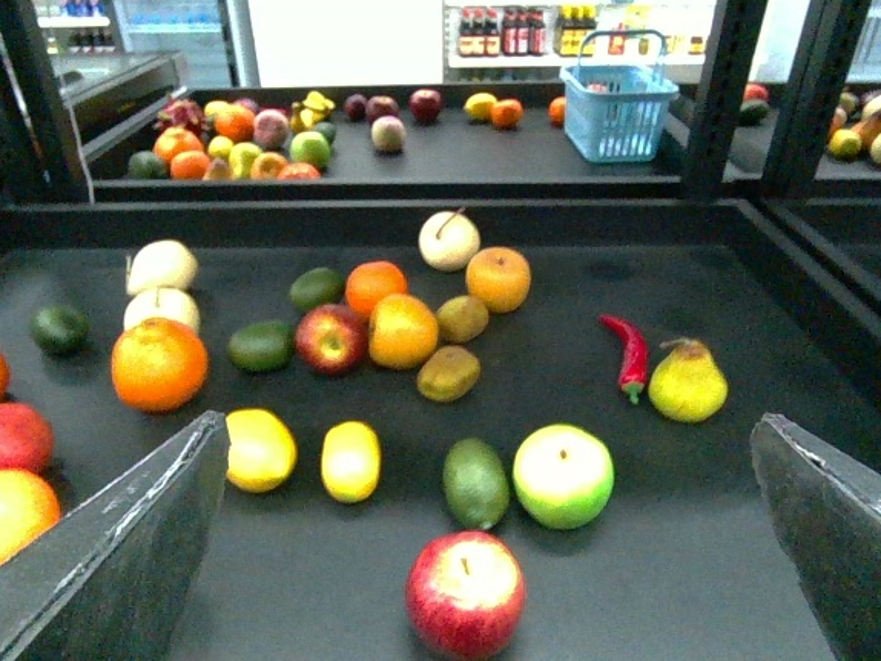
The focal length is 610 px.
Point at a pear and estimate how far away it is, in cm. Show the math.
Pixel: (686, 388)
Edge pixels: (677, 421), (703, 344)
Size in the image = √((703 - 677)² + (421 - 344)²) = 81 px
True size ≈ 8.8 cm
Depth = focal length · true size / size in the image = 610 · 8.8 / 81 = 66.3 cm
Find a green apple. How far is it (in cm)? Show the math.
Pixel: (564, 465)
Edge pixels: (563, 424), (563, 528)
Size in the image = 528 - 424 = 104 px
True size ≈ 9.2 cm
Depth = focal length · true size / size in the image = 610 · 9.2 / 104 = 54.0 cm
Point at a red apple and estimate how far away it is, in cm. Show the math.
Pixel: (464, 585)
Edge pixels: (405, 595), (525, 595)
Size in the image = 525 - 405 = 120 px
True size ≈ 8.6 cm
Depth = focal length · true size / size in the image = 610 · 8.6 / 120 = 43.7 cm
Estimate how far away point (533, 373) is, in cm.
72.3
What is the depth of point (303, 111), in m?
1.752
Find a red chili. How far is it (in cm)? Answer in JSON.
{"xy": [631, 381], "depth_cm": 67.2}
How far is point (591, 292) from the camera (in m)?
0.874
